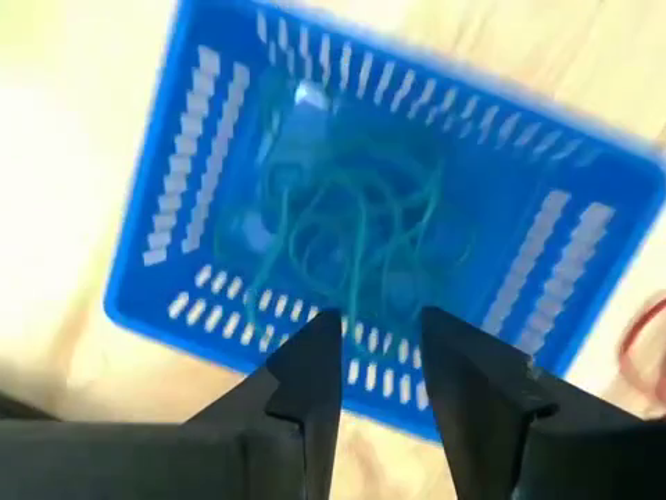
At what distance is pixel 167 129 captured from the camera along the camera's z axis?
13.7 cm

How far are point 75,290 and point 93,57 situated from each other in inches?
4.07

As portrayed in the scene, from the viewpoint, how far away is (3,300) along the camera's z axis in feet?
0.70

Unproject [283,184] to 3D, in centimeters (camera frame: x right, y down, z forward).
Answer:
(-2.1, -2.8, 18.9)

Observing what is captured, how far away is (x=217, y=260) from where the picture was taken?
197 millimetres

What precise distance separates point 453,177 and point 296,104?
0.230 feet

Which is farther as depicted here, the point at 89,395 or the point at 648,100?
the point at 89,395

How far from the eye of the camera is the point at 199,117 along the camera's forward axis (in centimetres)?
15.1

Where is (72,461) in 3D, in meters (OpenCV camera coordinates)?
(-0.020, 0.016, 0.034)

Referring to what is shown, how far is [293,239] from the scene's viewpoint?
7.64 inches

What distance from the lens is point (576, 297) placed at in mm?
146

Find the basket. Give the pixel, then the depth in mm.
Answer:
(210, 139), 164 mm

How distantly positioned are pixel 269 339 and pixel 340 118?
0.299 feet

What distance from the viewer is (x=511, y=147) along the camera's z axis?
0.553 ft

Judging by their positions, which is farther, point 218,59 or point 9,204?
point 9,204

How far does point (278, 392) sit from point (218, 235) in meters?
0.14

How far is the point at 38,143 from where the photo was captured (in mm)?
193
